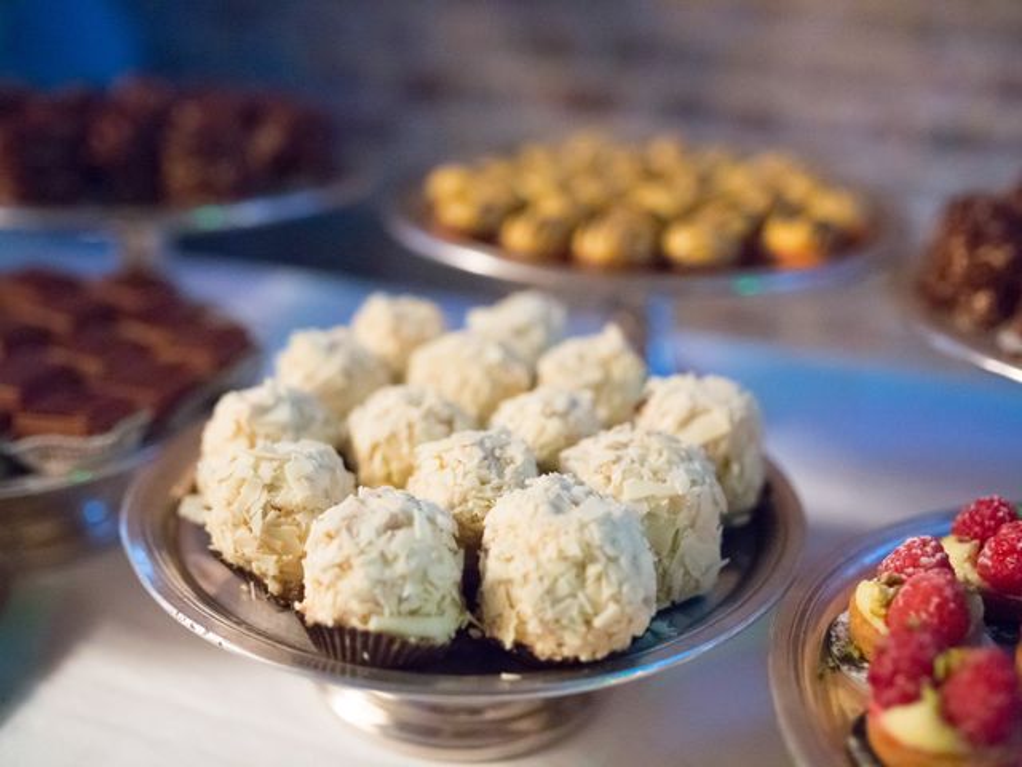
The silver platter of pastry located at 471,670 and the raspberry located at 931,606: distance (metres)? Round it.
0.13 metres

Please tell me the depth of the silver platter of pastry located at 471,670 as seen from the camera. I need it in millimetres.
501 millimetres

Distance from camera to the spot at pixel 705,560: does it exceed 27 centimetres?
Yes

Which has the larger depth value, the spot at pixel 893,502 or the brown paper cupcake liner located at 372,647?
The spot at pixel 893,502

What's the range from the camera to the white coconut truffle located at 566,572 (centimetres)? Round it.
49 centimetres

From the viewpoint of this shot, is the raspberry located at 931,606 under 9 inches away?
No

